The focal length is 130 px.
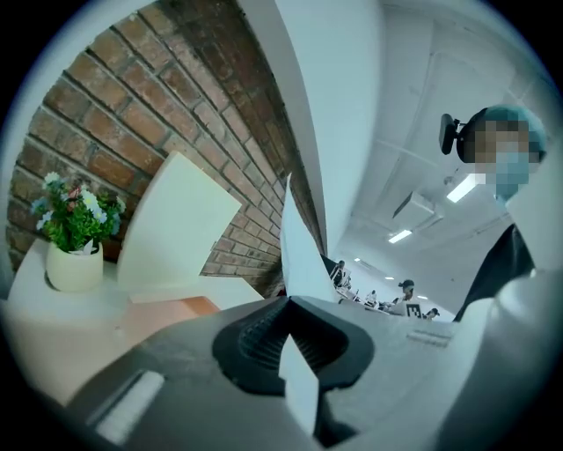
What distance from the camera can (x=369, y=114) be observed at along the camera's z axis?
84.2 centimetres

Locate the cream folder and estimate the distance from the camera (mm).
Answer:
(177, 225), 257 mm

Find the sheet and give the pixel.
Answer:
[299, 255]

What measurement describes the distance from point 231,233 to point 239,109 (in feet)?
1.443

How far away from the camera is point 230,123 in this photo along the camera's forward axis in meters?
0.309

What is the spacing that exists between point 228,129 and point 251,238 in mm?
468

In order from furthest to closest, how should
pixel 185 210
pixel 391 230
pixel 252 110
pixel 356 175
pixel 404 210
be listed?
1. pixel 391 230
2. pixel 404 210
3. pixel 356 175
4. pixel 252 110
5. pixel 185 210

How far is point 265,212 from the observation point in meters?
0.642

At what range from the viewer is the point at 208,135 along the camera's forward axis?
0.280m

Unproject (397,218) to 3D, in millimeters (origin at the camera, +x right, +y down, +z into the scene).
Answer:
(2445, -189, 2391)

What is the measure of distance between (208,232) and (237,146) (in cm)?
27.5

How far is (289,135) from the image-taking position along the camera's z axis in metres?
0.511

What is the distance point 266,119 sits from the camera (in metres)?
0.388

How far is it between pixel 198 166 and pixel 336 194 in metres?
0.983

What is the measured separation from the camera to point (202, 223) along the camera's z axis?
314mm

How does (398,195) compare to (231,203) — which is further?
(398,195)

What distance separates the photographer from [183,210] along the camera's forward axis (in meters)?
0.255

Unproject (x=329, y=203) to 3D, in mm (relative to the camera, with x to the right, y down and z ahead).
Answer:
(335, -185, 963)

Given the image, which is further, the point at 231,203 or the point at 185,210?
the point at 231,203
